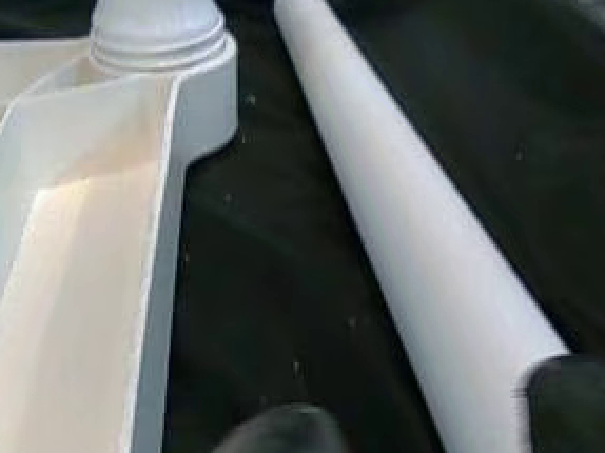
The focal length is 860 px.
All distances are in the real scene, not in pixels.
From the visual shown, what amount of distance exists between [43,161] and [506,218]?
0.154m

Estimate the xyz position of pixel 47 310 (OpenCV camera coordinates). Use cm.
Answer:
(-6.8, 2.3, 23.4)

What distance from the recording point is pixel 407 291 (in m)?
0.210

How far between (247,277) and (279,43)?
20.2 centimetres

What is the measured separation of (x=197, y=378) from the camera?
0.220 m

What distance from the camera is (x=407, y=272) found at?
0.214 m

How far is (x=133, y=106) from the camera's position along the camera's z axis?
0.980 ft

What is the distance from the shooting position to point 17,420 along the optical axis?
199mm

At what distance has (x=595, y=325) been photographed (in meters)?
0.231

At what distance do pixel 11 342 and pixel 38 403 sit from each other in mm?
24

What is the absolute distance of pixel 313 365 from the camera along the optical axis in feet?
0.738

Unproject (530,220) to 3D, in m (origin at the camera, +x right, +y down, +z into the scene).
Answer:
(0.076, -0.002, 0.282)

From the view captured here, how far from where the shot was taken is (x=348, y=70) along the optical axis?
1.074ft

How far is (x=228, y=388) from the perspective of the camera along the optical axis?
21.6 cm

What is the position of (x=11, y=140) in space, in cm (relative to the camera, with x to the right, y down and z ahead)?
(-8.9, -2.6, 27.5)
